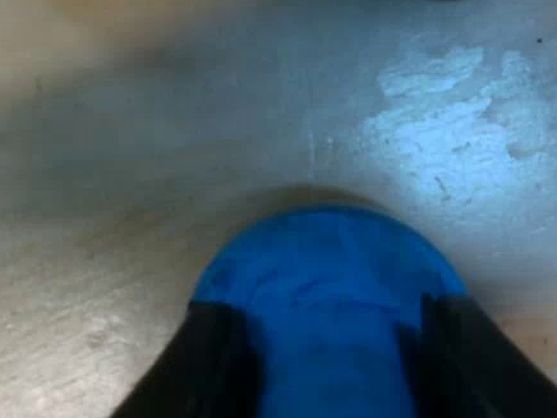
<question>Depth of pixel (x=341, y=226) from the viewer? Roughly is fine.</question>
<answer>12 centimetres from the camera.</answer>
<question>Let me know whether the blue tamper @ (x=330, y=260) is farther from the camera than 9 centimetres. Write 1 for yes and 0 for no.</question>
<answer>1</answer>
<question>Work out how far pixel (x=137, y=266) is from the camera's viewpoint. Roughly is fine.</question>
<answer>Somewhere near 14 centimetres.</answer>
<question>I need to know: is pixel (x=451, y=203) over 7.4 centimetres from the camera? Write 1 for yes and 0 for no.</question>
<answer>1</answer>
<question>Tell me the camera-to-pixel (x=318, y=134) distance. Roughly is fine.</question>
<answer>14 centimetres from the camera.</answer>
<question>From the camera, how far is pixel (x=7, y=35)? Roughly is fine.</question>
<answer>14 centimetres or so.</answer>
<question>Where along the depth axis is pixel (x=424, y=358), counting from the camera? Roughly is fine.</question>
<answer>About 11 centimetres.</answer>
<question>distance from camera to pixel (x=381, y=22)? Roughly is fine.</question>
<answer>It's roughly 14 centimetres from the lens.</answer>
